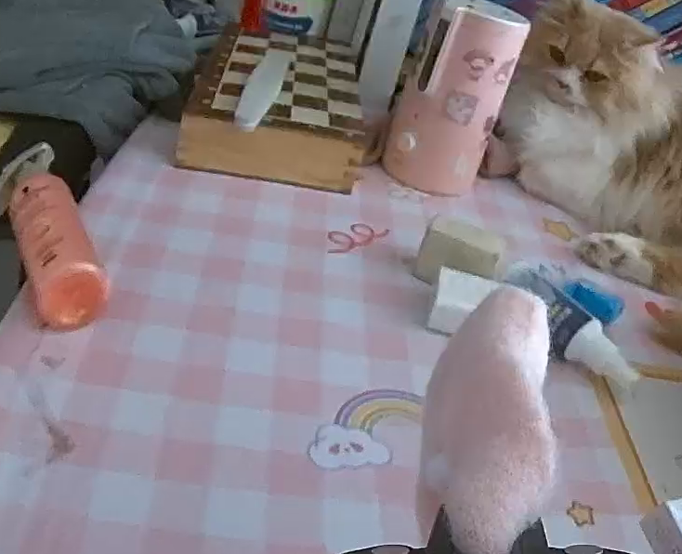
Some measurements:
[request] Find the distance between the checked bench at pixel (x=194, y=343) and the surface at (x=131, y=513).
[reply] roughly 0.116m
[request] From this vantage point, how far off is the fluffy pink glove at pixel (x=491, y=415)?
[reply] roughly 0.131m
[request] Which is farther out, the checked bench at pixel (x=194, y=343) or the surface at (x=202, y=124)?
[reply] the surface at (x=202, y=124)
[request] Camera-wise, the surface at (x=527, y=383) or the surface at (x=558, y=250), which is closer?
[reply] the surface at (x=527, y=383)
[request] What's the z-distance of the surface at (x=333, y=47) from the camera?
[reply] roughly 0.735m
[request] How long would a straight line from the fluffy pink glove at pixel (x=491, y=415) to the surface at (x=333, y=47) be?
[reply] roughly 0.666m
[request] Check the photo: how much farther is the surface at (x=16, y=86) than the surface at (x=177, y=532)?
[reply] roughly 0.234m
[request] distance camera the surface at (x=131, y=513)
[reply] roughly 0.280m
